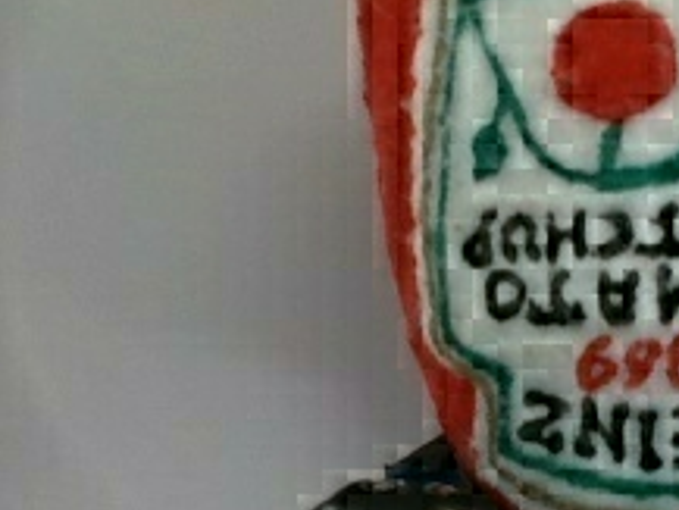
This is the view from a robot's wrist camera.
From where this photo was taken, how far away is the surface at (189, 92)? Approx. 8.2 inches
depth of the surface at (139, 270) Approx. 8.2 inches
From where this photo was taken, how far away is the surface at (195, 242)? Approx. 8.2 inches
